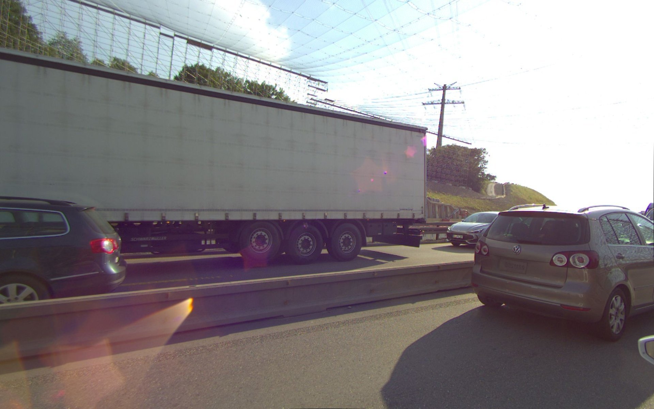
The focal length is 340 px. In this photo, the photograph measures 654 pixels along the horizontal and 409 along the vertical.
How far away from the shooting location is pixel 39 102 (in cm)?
601

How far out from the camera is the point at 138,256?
4541mm

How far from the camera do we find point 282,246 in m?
10.8

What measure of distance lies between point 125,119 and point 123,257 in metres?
3.52

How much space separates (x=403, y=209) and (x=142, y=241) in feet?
25.6

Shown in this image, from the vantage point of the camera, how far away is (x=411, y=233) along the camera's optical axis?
37.0ft

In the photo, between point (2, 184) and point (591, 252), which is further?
point (2, 184)

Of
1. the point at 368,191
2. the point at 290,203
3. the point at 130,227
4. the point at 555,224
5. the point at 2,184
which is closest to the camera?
the point at 555,224

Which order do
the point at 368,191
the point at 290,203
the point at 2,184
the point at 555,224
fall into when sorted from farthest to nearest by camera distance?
the point at 368,191 → the point at 290,203 → the point at 2,184 → the point at 555,224

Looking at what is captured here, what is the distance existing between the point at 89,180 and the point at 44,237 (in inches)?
110

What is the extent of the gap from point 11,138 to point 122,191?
1.85 metres

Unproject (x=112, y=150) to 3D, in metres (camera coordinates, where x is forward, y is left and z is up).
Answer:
(6.57, 4.25, 1.06)

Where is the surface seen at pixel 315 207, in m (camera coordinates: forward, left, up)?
(8.94, 0.38, -0.01)

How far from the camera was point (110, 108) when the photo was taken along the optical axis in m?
6.58

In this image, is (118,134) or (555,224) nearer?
(555,224)

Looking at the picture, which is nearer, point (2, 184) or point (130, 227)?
point (130, 227)

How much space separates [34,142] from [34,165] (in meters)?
0.39

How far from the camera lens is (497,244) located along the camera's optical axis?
385 cm

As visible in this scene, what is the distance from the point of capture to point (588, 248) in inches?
150

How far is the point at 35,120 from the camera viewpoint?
5.97 meters

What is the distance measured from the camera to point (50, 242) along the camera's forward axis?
4022 millimetres

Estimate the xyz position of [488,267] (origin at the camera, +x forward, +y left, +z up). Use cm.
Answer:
(376, -178, -65)

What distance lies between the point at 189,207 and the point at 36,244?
341cm
